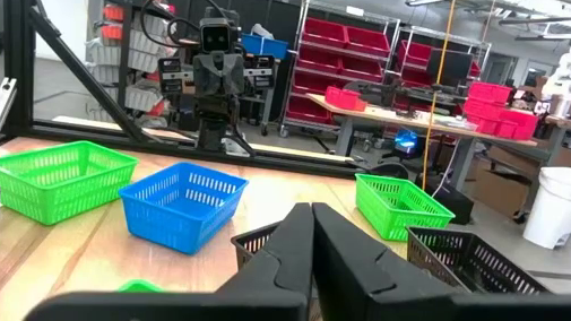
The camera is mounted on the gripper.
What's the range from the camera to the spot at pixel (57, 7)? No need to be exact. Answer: Approx. 4.13 meters
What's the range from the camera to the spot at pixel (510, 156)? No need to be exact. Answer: Approx. 3.65 meters
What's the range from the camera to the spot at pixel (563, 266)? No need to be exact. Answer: Approx. 2.68 meters
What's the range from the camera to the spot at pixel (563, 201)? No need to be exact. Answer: Approx. 2.97 meters
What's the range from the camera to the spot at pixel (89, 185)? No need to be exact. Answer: Approx. 0.45 meters
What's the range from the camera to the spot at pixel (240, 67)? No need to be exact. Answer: Approx. 0.56 meters
